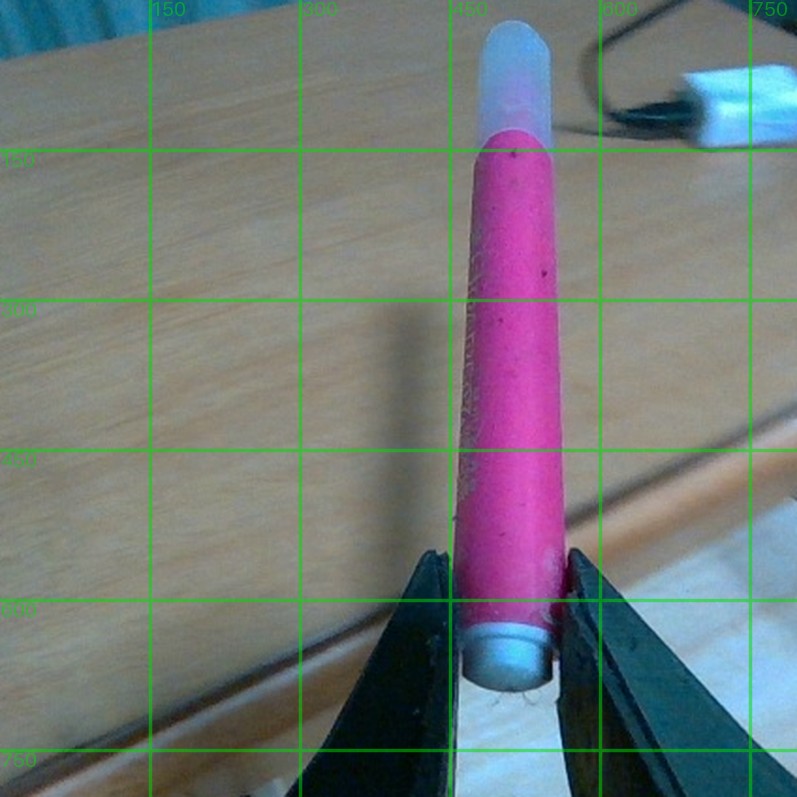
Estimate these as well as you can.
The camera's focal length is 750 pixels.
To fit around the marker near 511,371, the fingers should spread 1.5 cm.
